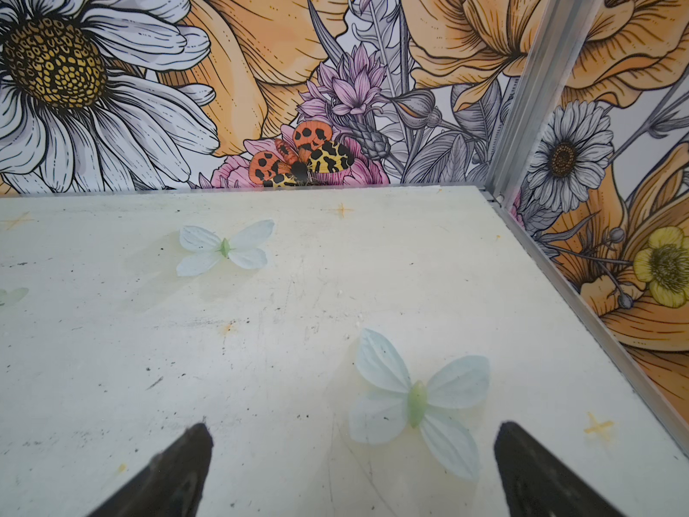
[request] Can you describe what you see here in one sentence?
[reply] A scuffed white surface decorated with pale butterfly-like shapes sits in front of panels printed with large flowers, with two dark gripper tips at the bottom edge.
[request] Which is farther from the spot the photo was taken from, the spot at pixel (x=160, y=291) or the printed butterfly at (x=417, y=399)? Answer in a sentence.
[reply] Checking the spot at pixel (x=160, y=291) against the printed butterfly at (x=417, y=399), the farther from the camera turns out to be the spot at pixel (x=160, y=291).
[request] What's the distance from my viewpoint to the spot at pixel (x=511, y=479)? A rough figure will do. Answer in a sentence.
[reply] The camera sees the spot at pixel (x=511, y=479) at a depth of 8 centimeters.
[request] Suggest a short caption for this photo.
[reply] Pale surface with floral backdrop
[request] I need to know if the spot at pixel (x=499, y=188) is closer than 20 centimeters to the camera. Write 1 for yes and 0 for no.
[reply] 0
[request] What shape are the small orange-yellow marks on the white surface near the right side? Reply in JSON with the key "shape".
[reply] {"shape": "cross"}
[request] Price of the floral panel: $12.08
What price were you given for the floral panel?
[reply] $12.08
